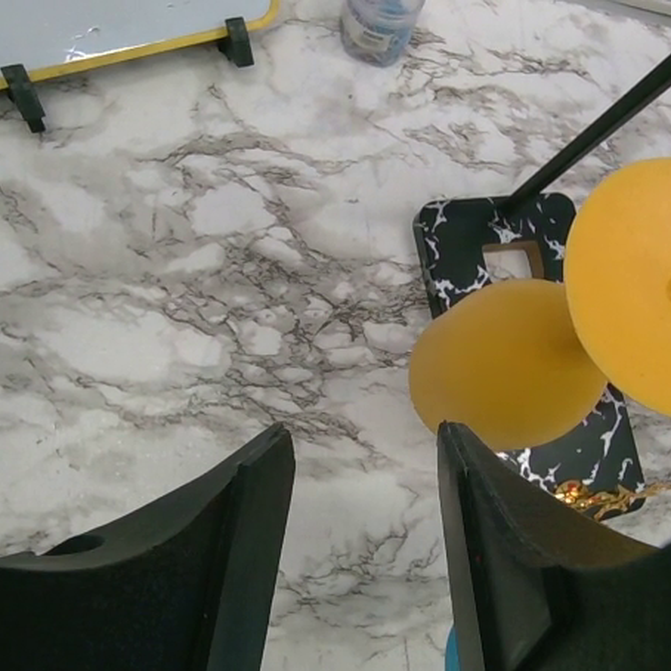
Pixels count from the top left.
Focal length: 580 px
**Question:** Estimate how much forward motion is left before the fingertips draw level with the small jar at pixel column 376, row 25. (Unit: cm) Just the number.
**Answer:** 38.9

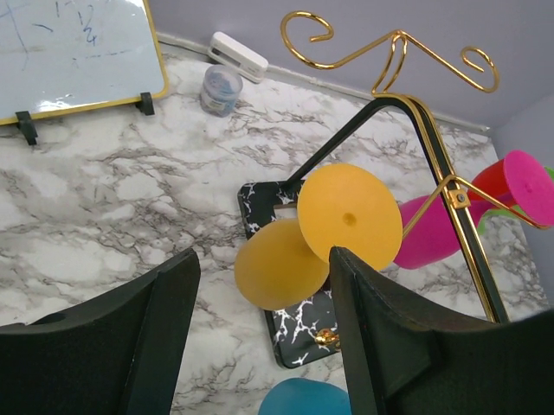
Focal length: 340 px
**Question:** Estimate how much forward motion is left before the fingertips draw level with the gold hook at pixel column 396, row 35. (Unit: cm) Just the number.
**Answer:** 23.8

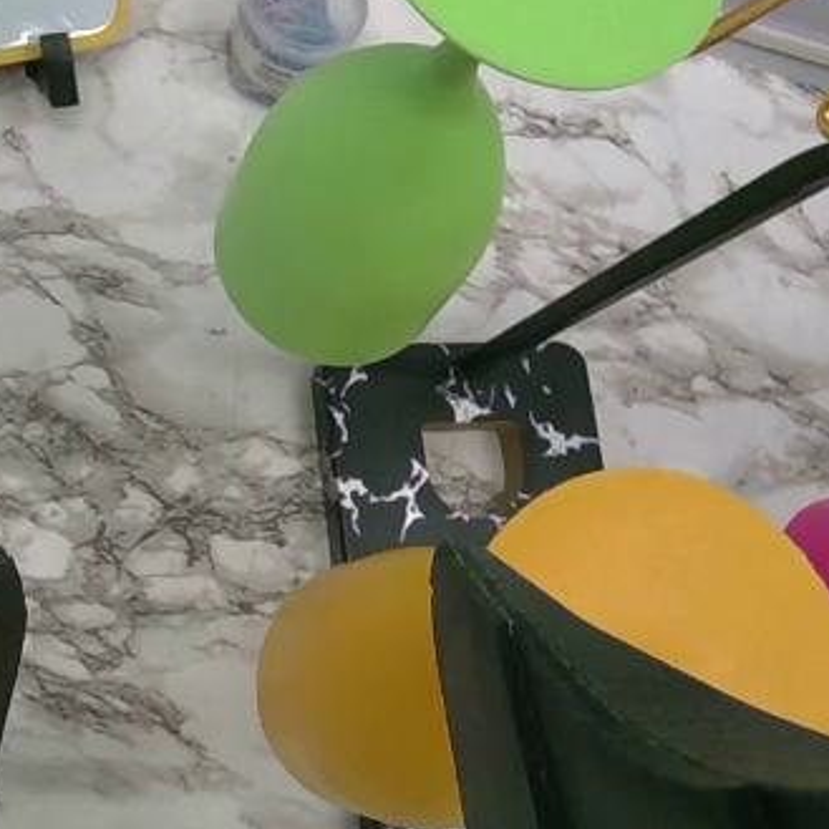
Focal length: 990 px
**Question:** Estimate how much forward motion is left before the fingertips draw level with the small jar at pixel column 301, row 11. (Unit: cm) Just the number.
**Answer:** 37.1

